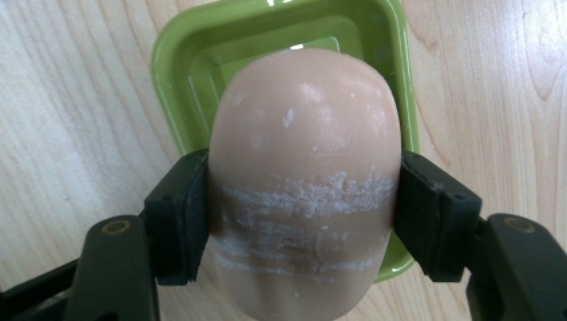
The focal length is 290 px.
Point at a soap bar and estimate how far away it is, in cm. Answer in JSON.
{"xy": [301, 175], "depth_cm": 6.9}
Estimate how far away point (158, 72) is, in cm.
9.7
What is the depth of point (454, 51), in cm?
15.1
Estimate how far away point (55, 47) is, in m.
0.122
